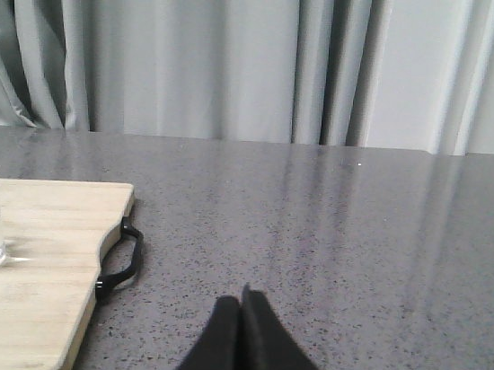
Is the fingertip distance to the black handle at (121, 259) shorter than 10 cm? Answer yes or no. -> No.
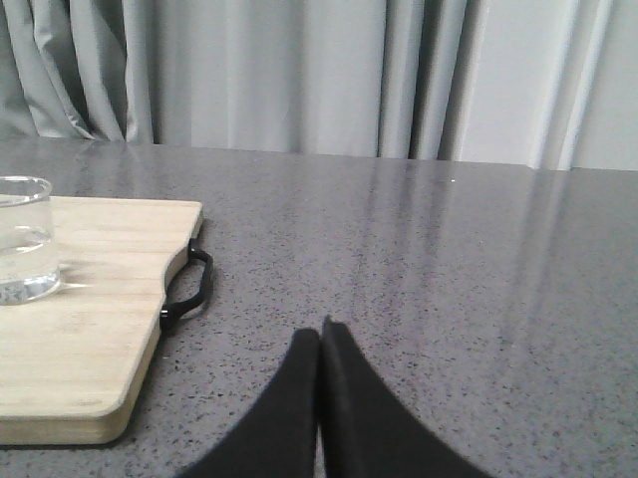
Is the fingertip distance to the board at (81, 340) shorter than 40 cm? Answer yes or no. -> Yes.
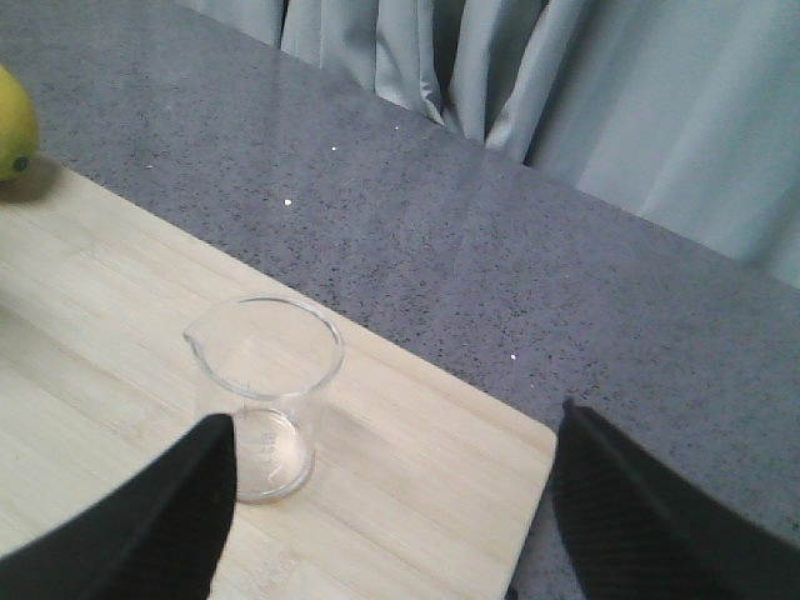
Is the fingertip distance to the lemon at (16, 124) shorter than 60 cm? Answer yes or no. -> Yes.
